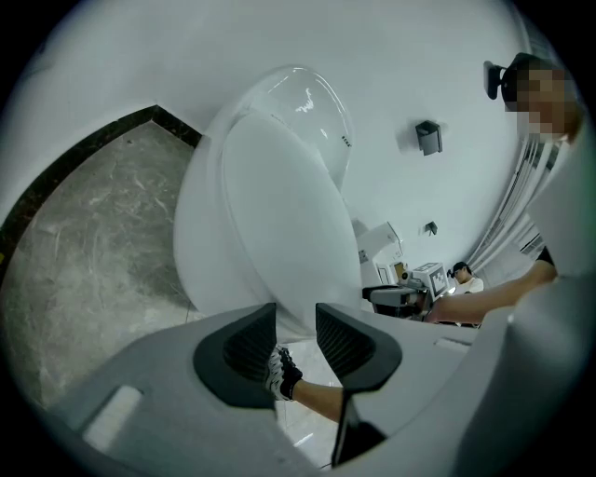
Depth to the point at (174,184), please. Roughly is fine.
Close to 46 cm.
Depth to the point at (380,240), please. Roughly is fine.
Close to 94 cm.
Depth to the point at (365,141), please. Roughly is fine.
Close to 64 cm.
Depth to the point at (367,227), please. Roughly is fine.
Close to 123 cm.
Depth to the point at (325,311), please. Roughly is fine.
Close to 9 cm.
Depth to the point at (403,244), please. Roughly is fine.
Close to 97 cm.
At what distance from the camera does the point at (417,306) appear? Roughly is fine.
Somewhere near 24 cm.
